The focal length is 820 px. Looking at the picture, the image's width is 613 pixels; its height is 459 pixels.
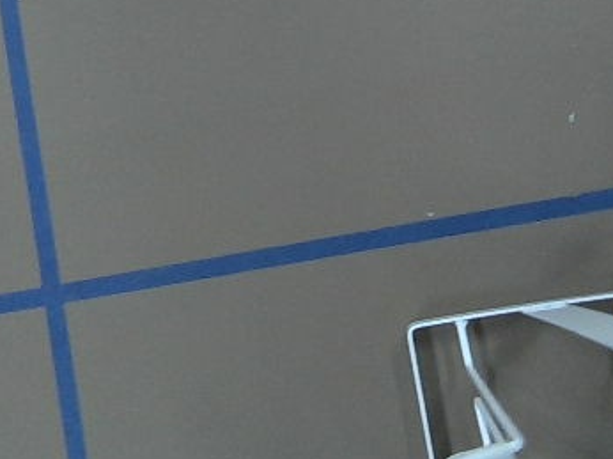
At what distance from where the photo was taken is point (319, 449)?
0.42 m

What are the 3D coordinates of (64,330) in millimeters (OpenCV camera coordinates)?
(-124, 52, 427)

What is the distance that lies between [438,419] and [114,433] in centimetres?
16.3

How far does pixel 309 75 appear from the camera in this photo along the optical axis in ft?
1.39

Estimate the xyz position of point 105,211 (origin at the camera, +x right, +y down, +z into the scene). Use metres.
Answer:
(-0.104, -0.009, 0.426)

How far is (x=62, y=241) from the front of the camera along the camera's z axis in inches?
16.82

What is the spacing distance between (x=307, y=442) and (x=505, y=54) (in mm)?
222

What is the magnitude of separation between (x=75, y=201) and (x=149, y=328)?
3.01 inches

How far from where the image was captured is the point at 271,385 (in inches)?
16.66

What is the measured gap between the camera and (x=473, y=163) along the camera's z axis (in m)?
0.42

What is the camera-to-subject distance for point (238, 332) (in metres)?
0.42

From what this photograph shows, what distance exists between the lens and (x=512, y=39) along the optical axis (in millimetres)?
420

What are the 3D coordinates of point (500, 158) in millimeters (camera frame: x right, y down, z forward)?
(99, -36, 420)

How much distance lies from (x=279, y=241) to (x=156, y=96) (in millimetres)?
99

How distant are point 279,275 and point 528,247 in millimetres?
127

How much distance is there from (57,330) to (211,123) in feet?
0.44

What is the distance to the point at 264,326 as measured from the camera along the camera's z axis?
1.390 feet

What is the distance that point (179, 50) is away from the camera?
0.42 m
